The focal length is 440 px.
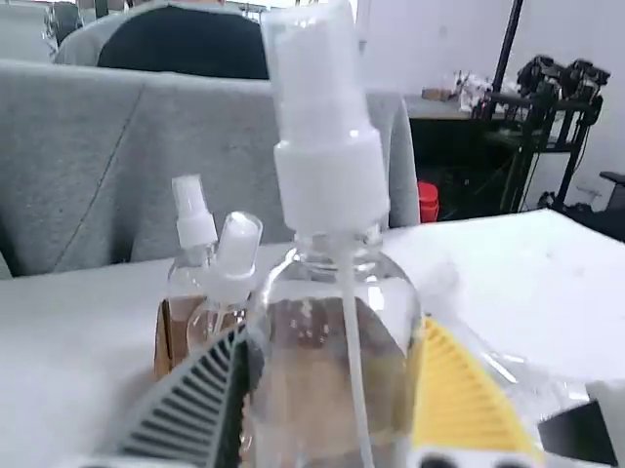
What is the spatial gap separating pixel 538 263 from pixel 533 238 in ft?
0.256

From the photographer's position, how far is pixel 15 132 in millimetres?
425

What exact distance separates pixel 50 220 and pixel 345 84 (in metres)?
0.477

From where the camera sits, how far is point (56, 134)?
43.8 centimetres

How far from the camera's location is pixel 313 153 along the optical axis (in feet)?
0.290

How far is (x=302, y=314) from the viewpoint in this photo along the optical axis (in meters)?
0.099

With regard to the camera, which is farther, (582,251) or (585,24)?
(585,24)

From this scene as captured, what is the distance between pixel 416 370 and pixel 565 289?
495 mm

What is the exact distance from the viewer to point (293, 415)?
104 millimetres

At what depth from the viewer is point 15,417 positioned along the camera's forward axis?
0.300m

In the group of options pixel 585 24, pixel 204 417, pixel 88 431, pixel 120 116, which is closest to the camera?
pixel 204 417

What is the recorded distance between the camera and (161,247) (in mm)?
521

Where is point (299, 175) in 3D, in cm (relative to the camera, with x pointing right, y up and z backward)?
(-0.3, 1.2, -9.1)

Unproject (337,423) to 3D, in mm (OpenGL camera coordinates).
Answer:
(5, -44, -102)

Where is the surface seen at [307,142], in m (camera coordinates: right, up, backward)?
(-0.001, 0.019, -0.089)

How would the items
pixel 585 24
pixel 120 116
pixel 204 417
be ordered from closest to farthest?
pixel 204 417 < pixel 120 116 < pixel 585 24

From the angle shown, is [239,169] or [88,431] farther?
[239,169]

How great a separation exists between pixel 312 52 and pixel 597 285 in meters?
0.565

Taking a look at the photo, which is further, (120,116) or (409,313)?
(120,116)

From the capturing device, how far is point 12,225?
0.468 metres

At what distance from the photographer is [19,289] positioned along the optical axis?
441 mm

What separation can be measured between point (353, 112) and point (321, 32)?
1.6 centimetres

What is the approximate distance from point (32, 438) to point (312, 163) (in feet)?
1.015
